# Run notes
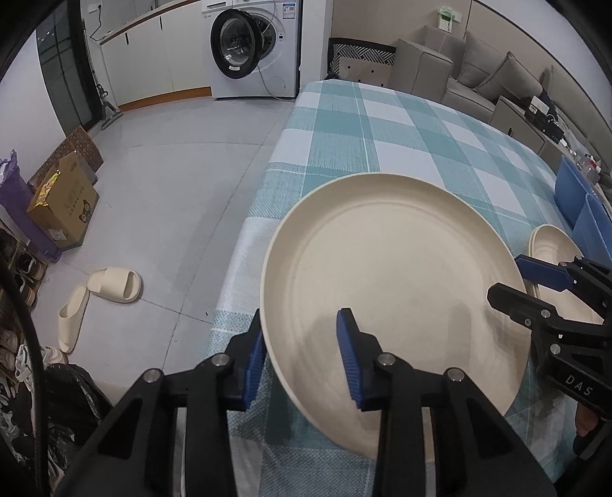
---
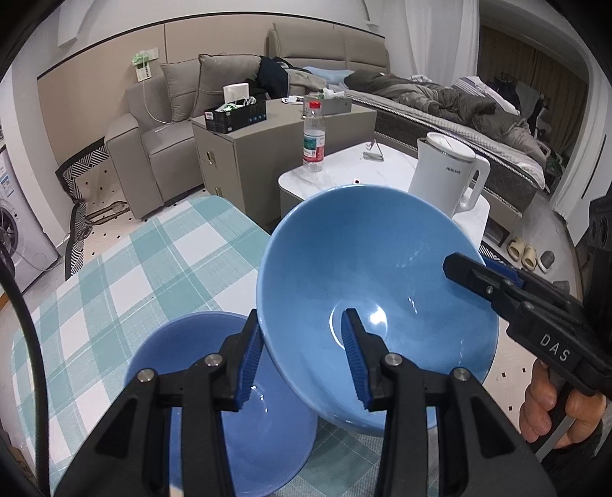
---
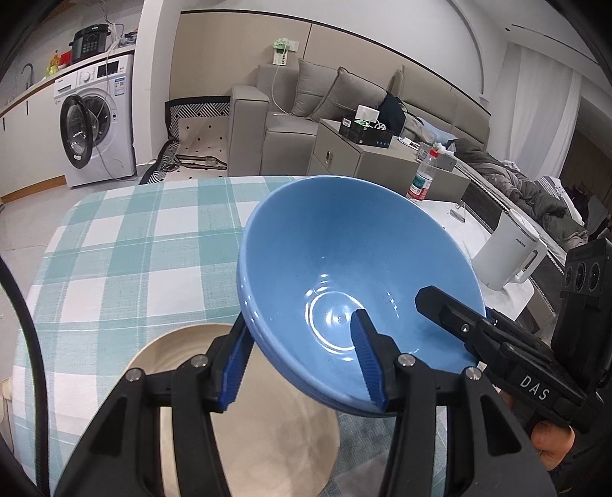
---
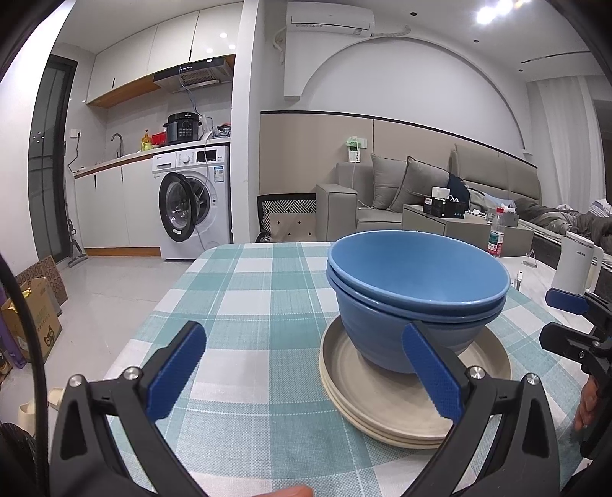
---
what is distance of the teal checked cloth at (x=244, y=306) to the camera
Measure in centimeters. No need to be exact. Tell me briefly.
The camera is 33 centimetres from the teal checked cloth at (x=244, y=306).
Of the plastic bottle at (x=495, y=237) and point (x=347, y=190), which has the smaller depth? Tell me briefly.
Should be the plastic bottle at (x=495, y=237).
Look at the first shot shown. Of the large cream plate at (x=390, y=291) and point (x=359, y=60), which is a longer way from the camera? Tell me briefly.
It's point (x=359, y=60).
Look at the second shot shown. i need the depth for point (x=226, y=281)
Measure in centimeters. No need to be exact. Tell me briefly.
The camera is 33 centimetres from point (x=226, y=281).
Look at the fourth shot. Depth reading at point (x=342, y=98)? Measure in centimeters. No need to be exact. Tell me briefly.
Estimated at 184 centimetres.
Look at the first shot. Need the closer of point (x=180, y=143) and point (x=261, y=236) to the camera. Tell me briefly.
Looks like point (x=261, y=236).
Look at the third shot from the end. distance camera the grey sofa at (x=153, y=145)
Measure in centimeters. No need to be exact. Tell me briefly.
I'd estimate 96 centimetres.
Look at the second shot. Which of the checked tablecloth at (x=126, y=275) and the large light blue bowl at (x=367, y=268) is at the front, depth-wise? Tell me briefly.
The large light blue bowl is closest.
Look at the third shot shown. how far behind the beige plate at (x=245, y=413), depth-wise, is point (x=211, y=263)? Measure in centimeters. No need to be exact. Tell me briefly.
13 centimetres farther.
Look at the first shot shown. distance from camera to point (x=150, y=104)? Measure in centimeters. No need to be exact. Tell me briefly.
It's about 142 centimetres away.
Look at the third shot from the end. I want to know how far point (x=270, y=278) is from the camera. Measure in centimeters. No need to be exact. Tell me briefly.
Around 13 centimetres.
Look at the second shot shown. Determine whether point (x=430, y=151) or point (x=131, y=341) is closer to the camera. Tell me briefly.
Point (x=131, y=341) is closer.
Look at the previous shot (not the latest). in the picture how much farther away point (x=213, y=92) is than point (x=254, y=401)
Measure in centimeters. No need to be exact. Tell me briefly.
It's 125 centimetres deeper.
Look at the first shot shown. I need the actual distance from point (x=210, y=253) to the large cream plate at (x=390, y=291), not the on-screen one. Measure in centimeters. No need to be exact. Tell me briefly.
Close to 64 centimetres.
